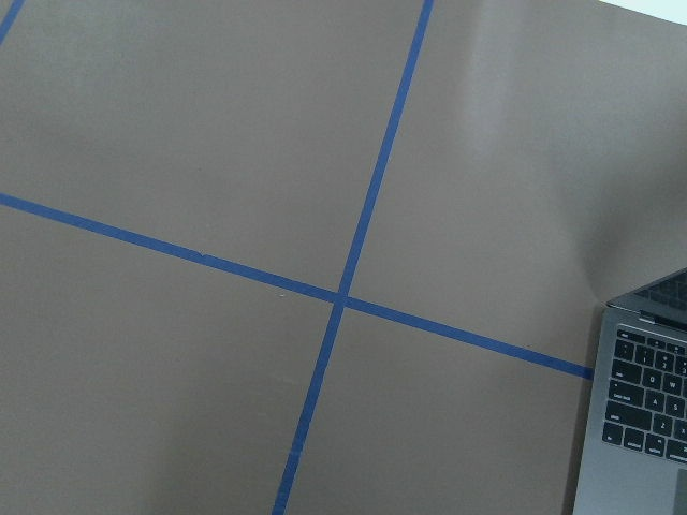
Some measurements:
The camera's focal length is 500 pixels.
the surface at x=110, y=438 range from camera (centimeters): 42.0
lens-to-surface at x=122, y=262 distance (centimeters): 45.5
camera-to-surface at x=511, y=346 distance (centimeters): 45.5
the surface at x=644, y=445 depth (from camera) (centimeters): 43.2
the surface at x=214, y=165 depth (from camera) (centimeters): 48.0
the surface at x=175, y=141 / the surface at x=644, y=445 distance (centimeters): 51.1
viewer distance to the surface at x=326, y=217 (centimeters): 47.5
